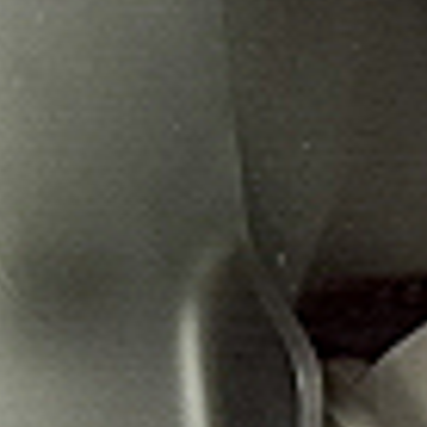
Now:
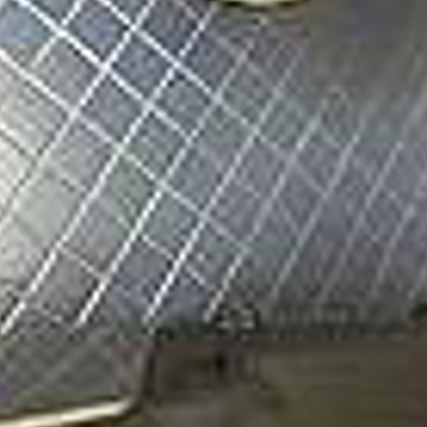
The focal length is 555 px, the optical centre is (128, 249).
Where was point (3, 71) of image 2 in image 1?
out of view
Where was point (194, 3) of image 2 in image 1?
out of view
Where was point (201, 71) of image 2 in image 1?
out of view
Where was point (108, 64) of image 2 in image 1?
out of view
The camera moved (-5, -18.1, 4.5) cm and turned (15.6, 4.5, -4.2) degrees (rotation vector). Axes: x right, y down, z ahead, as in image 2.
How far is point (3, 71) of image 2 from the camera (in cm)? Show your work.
Match in image 1: out of view, so can't triangulate
Estimated depth ≈ 47.9 cm
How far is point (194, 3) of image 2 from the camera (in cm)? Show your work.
Match in image 1: out of view, so can't triangulate
Estimated depth ≈ 54.5 cm
